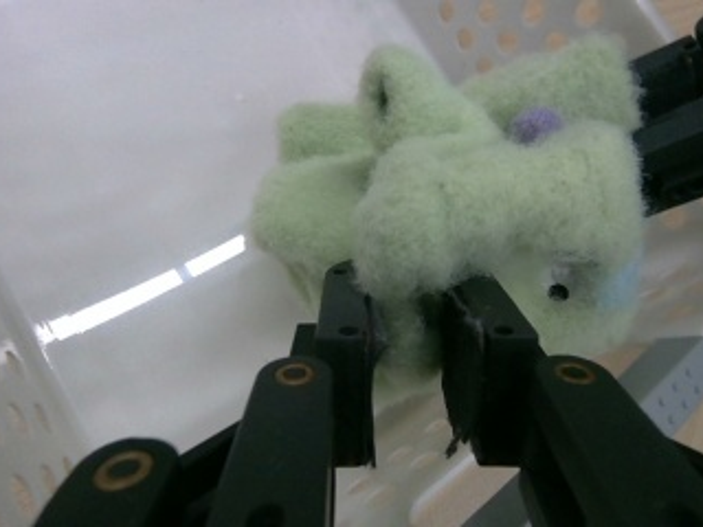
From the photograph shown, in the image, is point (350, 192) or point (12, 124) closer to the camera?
point (350, 192)

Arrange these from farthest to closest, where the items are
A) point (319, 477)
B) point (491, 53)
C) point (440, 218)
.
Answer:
point (491, 53)
point (440, 218)
point (319, 477)

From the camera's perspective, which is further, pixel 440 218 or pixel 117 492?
pixel 440 218

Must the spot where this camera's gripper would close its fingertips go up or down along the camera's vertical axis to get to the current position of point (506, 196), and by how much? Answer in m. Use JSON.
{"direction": "up", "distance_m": 0.019}

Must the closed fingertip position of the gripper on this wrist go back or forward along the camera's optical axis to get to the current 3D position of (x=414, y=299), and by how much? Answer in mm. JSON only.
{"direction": "back", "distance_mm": 24}

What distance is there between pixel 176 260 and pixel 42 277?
3.9 cm

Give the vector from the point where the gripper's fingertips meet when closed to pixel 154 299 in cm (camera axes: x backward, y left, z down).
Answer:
(-4.3, 7.7, 0.4)

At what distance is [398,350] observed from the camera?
0.092 meters

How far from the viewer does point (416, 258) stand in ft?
0.266

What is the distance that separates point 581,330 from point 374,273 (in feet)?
0.155

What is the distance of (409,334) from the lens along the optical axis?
0.301ft

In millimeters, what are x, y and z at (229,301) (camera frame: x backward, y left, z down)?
(-163, 41, 13)

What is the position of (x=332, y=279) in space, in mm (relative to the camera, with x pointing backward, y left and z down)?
(-94, 4, 3)

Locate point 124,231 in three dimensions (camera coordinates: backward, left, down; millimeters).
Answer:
(-159, 75, -10)

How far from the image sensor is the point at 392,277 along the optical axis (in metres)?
0.085

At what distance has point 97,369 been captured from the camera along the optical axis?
145 millimetres

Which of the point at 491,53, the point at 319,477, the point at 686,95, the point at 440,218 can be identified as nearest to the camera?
the point at 319,477

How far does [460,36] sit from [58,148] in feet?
0.539

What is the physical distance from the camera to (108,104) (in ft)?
0.556

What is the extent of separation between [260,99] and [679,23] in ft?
0.916

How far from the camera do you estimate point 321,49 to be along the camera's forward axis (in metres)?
0.205

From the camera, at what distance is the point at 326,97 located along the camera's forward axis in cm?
19.8

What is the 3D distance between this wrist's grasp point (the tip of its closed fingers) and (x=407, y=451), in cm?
6.7

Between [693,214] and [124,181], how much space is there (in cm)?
19.4

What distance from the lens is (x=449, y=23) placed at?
0.209 meters

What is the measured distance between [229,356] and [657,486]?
0.133 m

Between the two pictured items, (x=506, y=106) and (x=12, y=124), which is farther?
(x=12, y=124)
